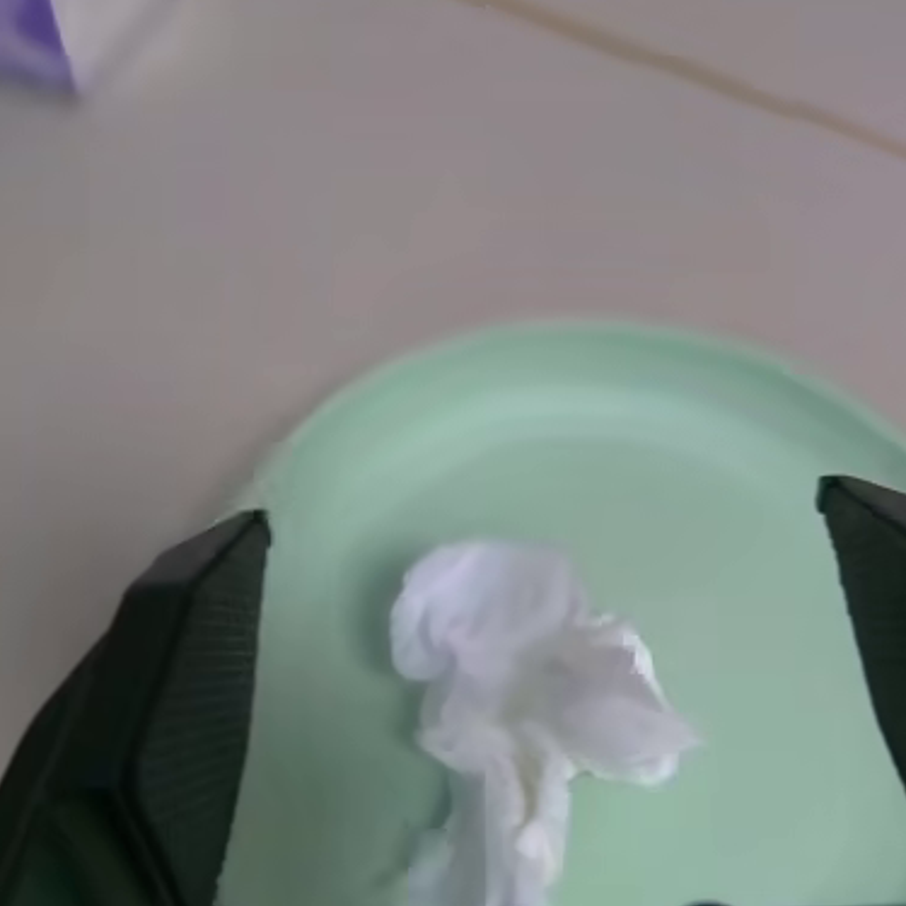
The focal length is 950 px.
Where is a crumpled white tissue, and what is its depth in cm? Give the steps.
Location: (525, 711)
Opposite edges: (532, 545), (557, 879)
Apparent size = √((557 - 532)² + (879 - 545)²) = 335 px
Physical size ≈ 7.3 cm
Distance from the camera = focal length · physical size / apparent size = 950 · 7.3 / 335 = 20.7 cm
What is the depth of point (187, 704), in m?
0.09
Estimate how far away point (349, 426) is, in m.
0.23
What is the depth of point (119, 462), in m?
0.25
